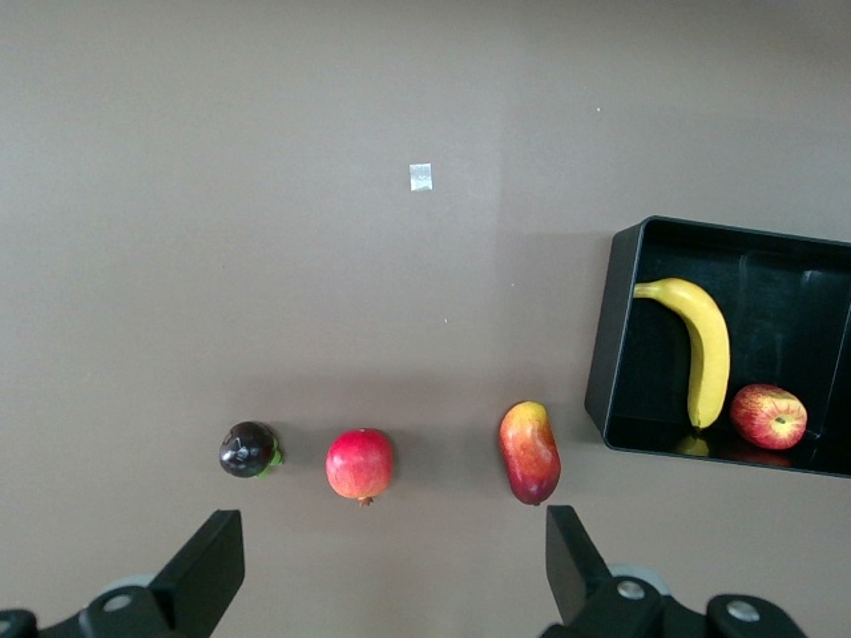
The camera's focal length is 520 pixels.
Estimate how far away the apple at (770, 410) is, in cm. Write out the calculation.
True size ≈ 7.1 cm
Edge pixels: (754, 444), (782, 388)
Apparent size = sqrt((782 - 754)^2 + (444 - 388)^2) = 63 px
Depth = focal length * true size / apparent size = 520 * 7.1 / 63 = 58.6 cm
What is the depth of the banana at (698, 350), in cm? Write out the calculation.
True size ≈ 16.3 cm
Edge pixels: (666, 278), (723, 405)
Apparent size = sqrt((723 - 666)^2 + (405 - 278)^2) = 139 px
Depth = focal length * true size / apparent size = 520 * 16.3 / 139 = 61.0 cm
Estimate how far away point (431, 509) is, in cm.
63.9
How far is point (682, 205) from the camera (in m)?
0.596
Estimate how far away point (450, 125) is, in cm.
57.9
